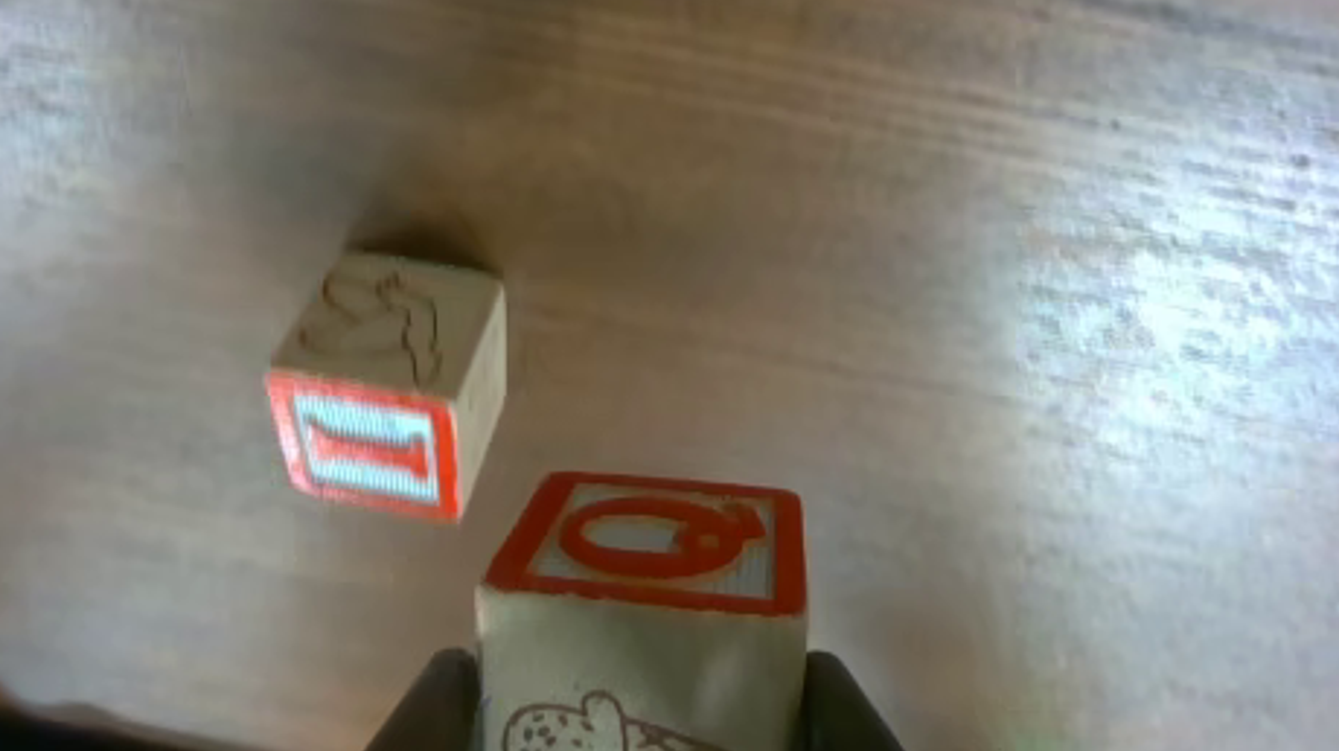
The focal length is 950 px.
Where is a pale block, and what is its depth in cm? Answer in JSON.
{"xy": [638, 598], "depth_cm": 8.4}
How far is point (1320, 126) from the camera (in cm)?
12.2
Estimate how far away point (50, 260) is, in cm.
17.4
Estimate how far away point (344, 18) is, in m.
0.13
